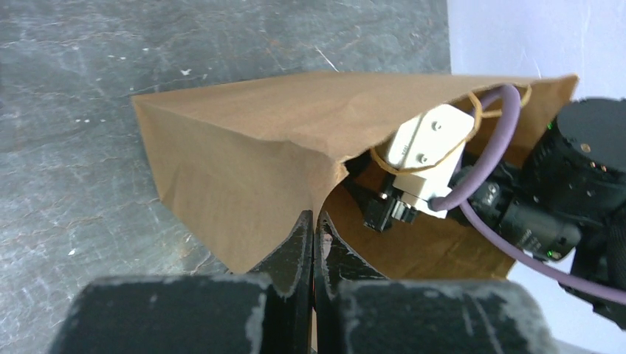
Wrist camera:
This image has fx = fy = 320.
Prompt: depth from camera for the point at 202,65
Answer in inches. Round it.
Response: 15 in.

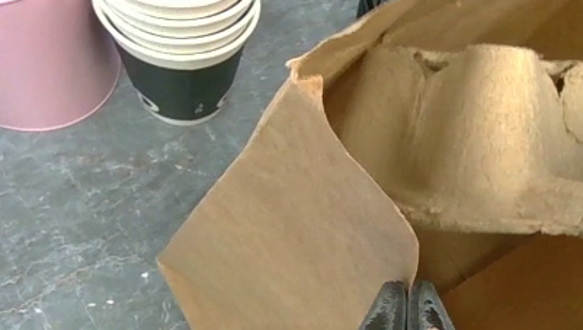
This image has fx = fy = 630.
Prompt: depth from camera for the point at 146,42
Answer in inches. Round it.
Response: 14 in.

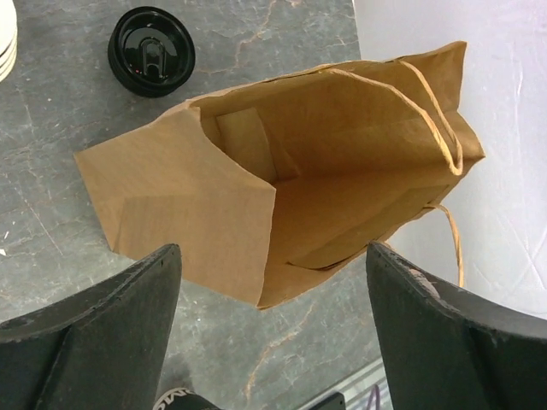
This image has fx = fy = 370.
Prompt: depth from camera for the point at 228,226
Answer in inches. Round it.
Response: 8 in.

